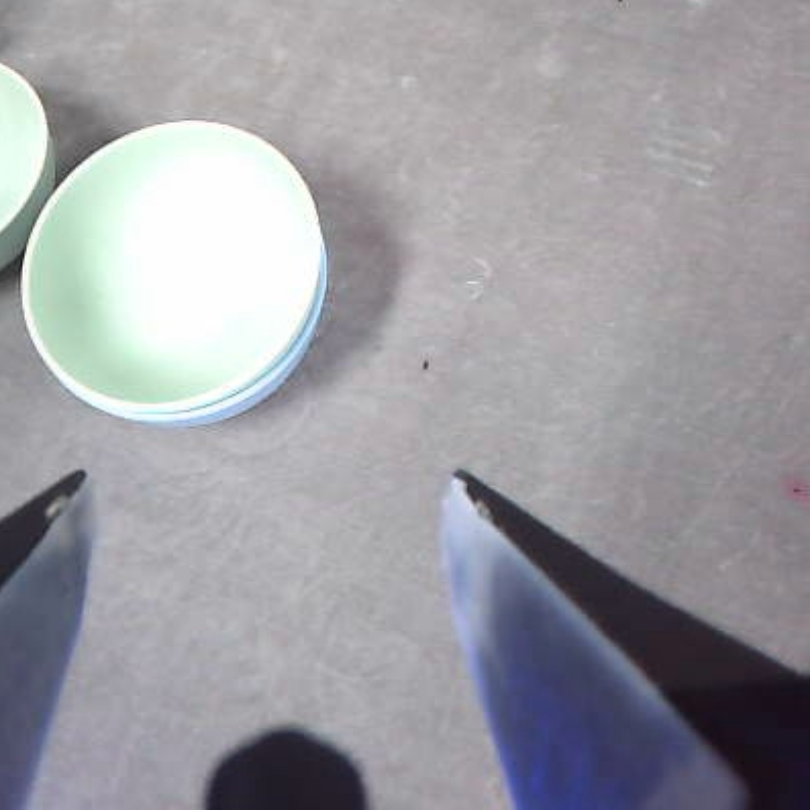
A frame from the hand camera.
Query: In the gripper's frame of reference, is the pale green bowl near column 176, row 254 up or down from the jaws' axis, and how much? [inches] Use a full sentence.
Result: The TCP, moving up or down in the gripper's own frame to center on the pale green bowl near column 176, row 254, needs to go 2.6 inches down.
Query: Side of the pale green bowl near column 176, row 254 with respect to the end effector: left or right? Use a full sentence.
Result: With the gripper as reference, the pale green bowl near column 176, row 254 sits to the left.
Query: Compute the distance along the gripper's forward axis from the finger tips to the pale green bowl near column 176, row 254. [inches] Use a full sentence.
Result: The approach depth from the fingertips to the pale green bowl near column 176, row 254 is about 13.3 inches.
